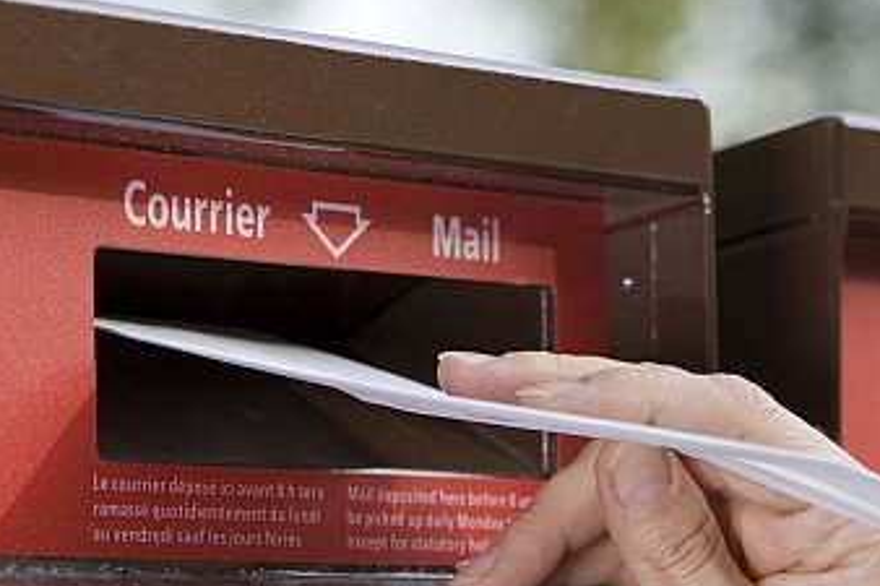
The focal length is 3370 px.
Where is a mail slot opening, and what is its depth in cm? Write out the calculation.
Position in the image: (282, 407)
Edges: (95, 355), (548, 345)
Apparent span = √((548 − 95)² + (355 − 345)²) = 453 px
Physical span ≈ 11.9 cm
Depth = focal length × physical span / apparent span = 3370 × 11.9 / 453 = 88.5 cm
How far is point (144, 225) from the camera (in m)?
0.856
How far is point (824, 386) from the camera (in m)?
0.960
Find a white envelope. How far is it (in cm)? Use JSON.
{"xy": [727, 457], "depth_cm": 78.3}
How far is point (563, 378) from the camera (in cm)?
81.9
